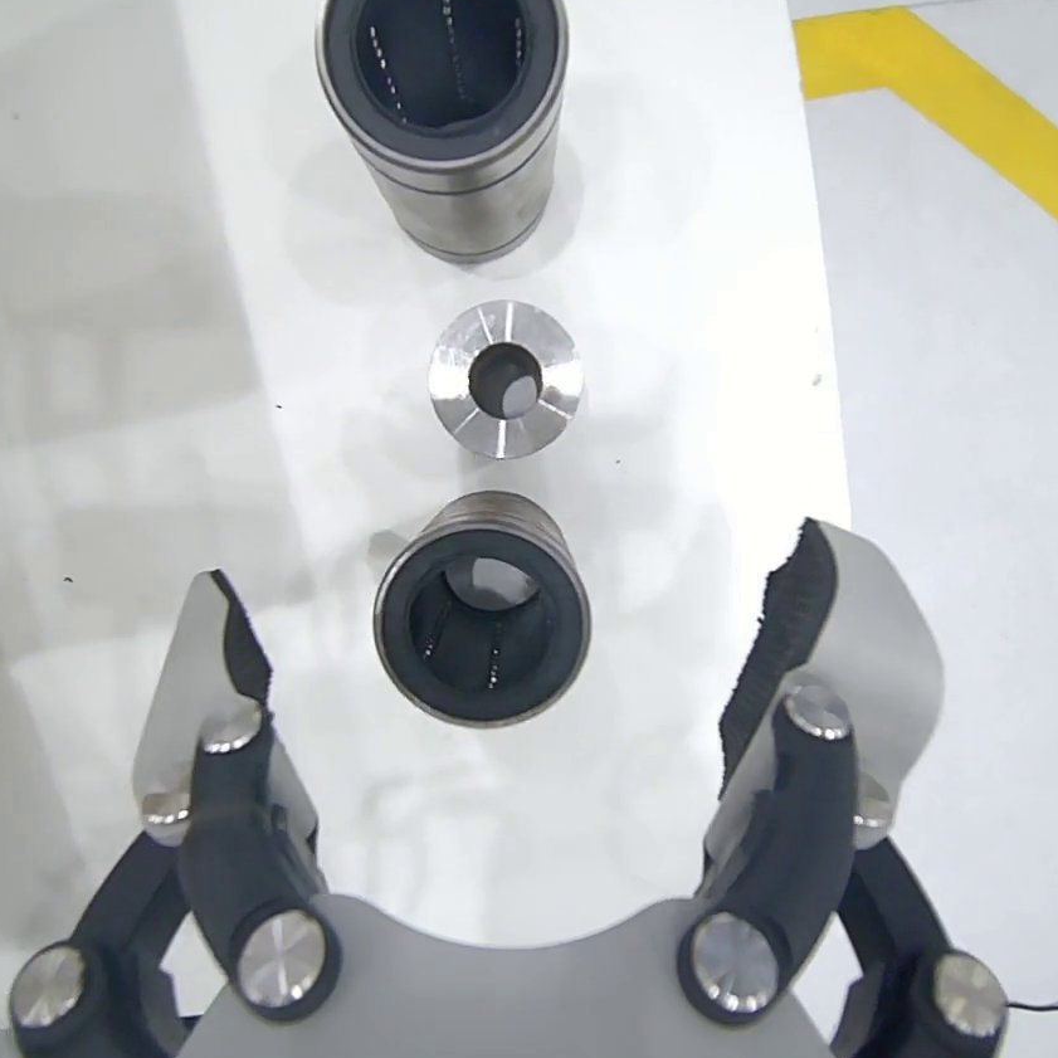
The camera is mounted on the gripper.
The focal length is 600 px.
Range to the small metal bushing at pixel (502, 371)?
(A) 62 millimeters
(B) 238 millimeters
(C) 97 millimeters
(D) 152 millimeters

(D) 152 millimeters

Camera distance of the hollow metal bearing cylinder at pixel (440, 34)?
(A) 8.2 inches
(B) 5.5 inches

(B) 5.5 inches

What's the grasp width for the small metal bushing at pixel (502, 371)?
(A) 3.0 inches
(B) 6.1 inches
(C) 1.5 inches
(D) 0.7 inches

(C) 1.5 inches

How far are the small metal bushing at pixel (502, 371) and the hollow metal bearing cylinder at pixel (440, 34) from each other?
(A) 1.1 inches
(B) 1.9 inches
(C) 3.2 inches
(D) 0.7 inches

(C) 3.2 inches

